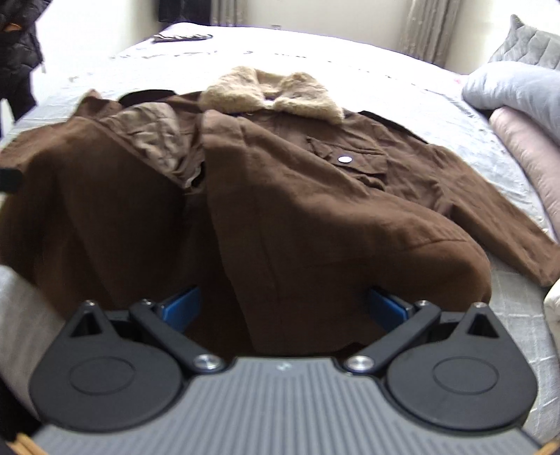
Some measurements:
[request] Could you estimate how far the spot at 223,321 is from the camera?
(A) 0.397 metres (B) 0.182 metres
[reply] B
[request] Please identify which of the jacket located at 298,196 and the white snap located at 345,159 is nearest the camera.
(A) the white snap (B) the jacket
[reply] B
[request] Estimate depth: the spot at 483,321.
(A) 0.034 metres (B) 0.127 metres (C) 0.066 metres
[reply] C
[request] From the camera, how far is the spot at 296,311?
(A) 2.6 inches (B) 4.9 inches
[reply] B
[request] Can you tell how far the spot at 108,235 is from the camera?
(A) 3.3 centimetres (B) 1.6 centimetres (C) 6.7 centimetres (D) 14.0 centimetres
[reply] D
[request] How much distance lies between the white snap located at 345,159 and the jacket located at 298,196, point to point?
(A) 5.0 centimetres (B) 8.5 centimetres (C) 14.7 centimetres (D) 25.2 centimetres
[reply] D
